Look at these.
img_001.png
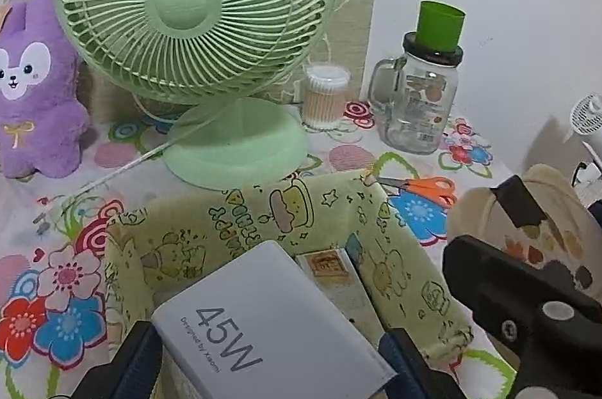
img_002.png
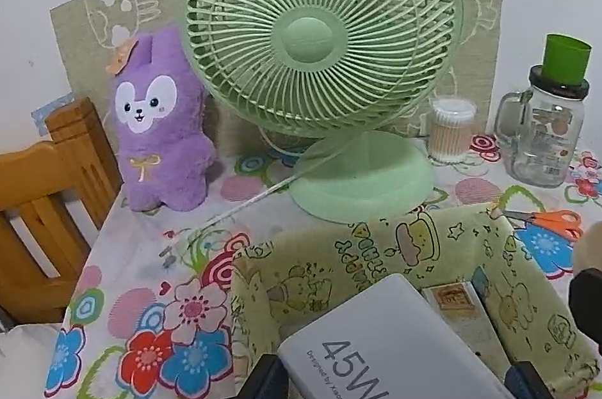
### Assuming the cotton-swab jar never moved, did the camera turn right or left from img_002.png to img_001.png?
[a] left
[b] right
b

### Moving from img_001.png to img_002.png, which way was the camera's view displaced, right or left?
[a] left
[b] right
a

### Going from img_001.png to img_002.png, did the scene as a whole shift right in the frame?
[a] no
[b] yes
b

